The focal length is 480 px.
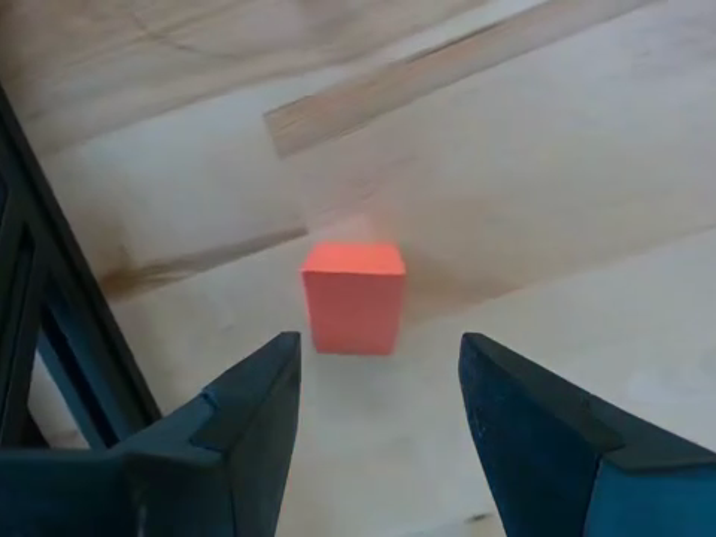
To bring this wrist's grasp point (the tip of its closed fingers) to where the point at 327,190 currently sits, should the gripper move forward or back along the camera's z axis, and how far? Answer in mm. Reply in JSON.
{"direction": "forward", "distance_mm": 59}

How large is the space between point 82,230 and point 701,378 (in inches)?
9.31

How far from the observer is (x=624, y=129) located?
159mm

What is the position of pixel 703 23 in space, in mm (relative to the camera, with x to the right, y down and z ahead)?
(106, -75, 151)

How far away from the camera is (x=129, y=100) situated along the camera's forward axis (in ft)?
0.54

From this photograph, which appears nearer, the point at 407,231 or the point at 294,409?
the point at 294,409

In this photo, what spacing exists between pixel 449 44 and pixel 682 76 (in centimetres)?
7.4

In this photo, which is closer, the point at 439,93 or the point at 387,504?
the point at 439,93

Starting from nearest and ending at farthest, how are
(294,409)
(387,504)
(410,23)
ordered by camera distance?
(294,409) → (410,23) → (387,504)

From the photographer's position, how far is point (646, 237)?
0.17 m

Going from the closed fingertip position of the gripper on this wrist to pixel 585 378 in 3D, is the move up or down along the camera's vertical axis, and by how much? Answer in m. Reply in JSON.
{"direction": "down", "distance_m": 0.021}

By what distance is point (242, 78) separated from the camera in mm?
161

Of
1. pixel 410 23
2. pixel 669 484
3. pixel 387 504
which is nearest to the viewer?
pixel 669 484

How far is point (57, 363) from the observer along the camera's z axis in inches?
6.75

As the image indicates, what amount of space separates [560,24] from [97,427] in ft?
0.70

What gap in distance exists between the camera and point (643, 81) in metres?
0.16

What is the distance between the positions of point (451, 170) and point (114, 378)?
5.61 inches

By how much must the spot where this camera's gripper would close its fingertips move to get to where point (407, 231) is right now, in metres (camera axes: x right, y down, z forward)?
(0.011, -0.033, 0.062)

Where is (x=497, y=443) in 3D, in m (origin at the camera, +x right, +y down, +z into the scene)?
(0.025, 0.032, 0.088)

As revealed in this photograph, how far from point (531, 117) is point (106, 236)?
15.6 centimetres

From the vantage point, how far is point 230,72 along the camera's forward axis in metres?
0.16

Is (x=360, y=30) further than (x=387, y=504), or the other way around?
(x=387, y=504)

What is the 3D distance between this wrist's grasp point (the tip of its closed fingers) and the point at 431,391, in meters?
0.09

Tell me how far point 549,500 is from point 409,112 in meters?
0.12

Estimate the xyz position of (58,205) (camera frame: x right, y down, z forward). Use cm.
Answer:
(-10.9, -2.3, 17.1)

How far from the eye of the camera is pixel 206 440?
59 millimetres

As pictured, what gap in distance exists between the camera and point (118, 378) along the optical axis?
17.6cm
